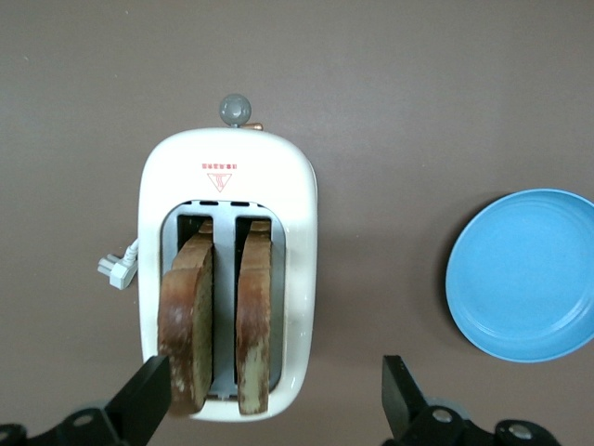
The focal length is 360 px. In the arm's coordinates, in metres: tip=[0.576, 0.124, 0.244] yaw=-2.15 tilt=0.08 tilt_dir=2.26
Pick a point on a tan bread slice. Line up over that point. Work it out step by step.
Tan bread slice: pixel (252, 320)
Spot straight below the gripper: (288, 292)
Error right in the image ≈ -0.016 m
Error up in the image ≈ 0.006 m (measured in the arm's xy plane; from this camera angle, the point appears below the landing spot)
Image right, in the arm's axes = (cos(yaw), sin(yaw)) = (cos(-2.15), sin(-2.15)) = (-0.547, -0.837)
Image up, in the arm's axes = (-sin(yaw), cos(yaw)) = (0.837, -0.547)
Move = error right · image right + error up · image up = -0.016 · (-0.547, -0.837) + 0.006 · (0.837, -0.547) = (0.014, 0.010) m
Target = tip + move = (0.576, 0.124) + (0.014, 0.010) = (0.590, 0.134) m
Distance to move = √(0.014² + 0.010²) = 0.017 m
Already lined up (within 0.02 m)? 0.017 < 0.02, so yes
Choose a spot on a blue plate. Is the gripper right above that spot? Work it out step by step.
Blue plate: pixel (521, 273)
Spot straight below the gripper: (288, 292)
Error right in the image ≈ 0.260 m
Error up in the image ≈ -0.037 m (measured in the arm's xy plane; from this camera angle, the point appears above the landing spot)
Image right, in the arm's axes = (cos(yaw), sin(yaw)) = (cos(-2.15), sin(-2.15)) = (-0.547, -0.837)
Image up, in the arm's axes = (-sin(yaw), cos(yaw)) = (0.837, -0.547)
Move = error right · image right + error up · image up = 0.260 · (-0.547, -0.837) + (-0.037) · (0.837, -0.547) = (-0.173, -0.197) m
Target = tip + move = (0.576, 0.124) + (-0.173, -0.197) = (0.403, -0.073) m
Distance to move = √((-0.173)² + (-0.197)²) = 0.262 m
Lined up (within 0.02 m)? 0.262 ≥ 0.02, so no
